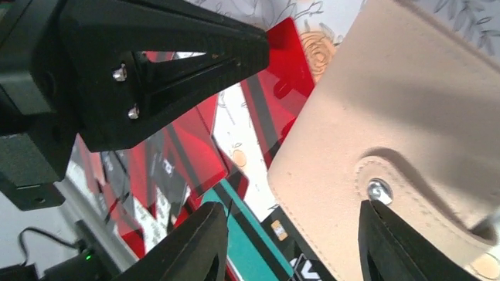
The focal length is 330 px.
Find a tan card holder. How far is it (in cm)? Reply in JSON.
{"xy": [422, 127], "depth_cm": 10.5}
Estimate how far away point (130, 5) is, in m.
0.124
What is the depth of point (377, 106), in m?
0.116
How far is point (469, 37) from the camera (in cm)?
10.8
